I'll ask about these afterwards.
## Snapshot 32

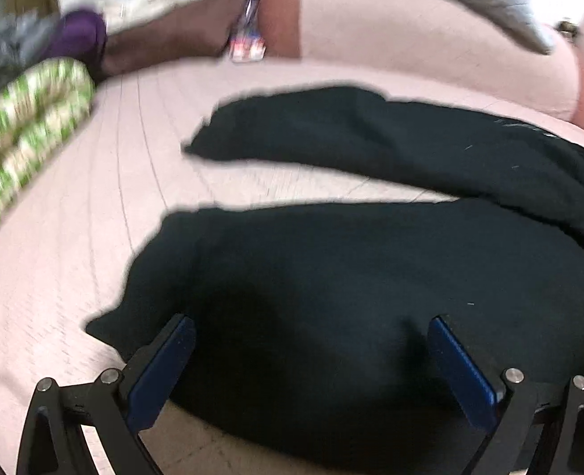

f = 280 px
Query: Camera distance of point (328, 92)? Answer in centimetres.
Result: 25.4 cm
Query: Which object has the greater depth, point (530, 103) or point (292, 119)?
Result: Point (530, 103)
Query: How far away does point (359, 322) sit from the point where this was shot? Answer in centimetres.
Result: 12.1 cm
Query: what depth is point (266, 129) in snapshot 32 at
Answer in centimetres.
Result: 22.5 cm
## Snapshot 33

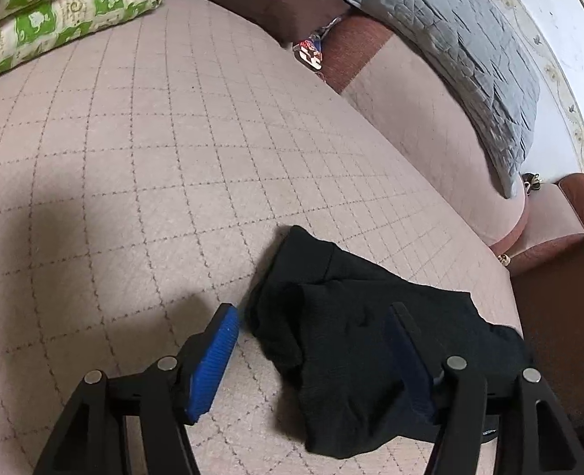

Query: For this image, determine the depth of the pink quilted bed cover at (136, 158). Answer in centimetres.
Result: 15.3 cm
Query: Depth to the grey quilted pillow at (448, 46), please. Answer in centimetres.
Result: 38.9 cm
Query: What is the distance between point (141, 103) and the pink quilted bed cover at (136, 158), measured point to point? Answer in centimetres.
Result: 5.9 cm
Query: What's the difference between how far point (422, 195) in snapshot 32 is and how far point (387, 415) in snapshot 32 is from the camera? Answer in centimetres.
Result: 9.2 cm
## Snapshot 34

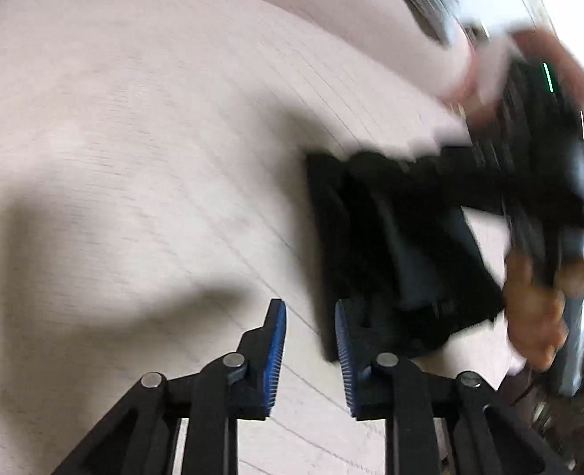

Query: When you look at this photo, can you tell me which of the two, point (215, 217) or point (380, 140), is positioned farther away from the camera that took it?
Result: Point (380, 140)
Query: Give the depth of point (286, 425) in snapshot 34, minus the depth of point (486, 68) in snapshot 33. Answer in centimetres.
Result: -25.0 cm
